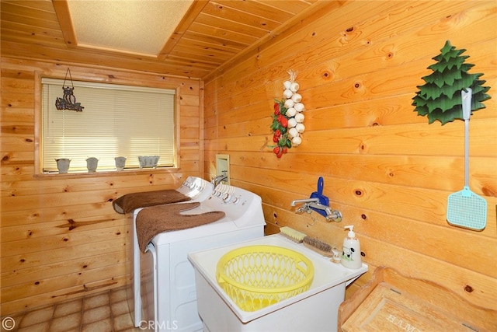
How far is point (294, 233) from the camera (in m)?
1.532
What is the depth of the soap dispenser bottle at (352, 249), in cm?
118.6
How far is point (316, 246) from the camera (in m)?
1.354
